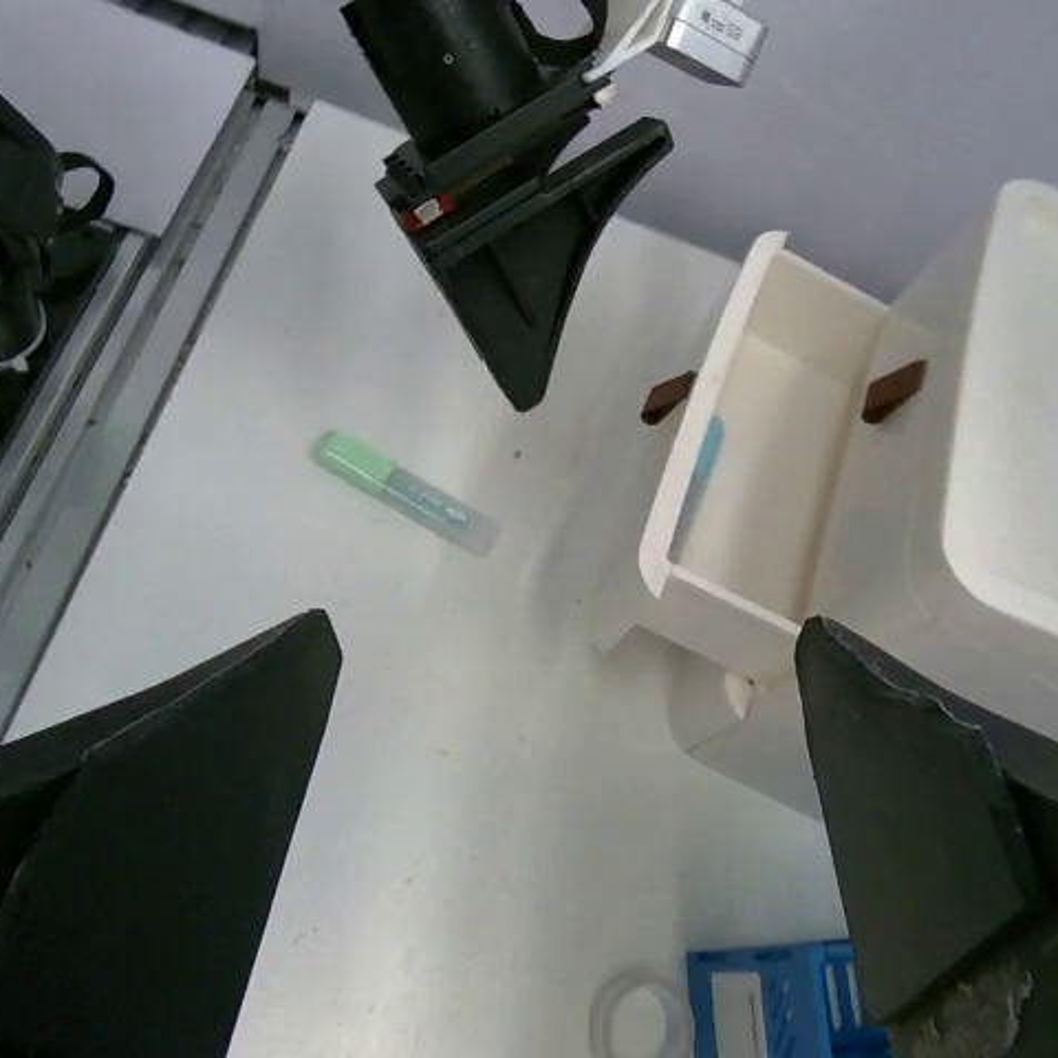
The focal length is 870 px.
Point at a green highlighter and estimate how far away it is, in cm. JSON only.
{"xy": [340, 452], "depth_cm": 50.9}
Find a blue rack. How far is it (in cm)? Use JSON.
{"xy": [805, 990], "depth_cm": 35.9}
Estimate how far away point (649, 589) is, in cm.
38.0
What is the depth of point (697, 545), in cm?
48.2
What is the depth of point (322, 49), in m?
0.64
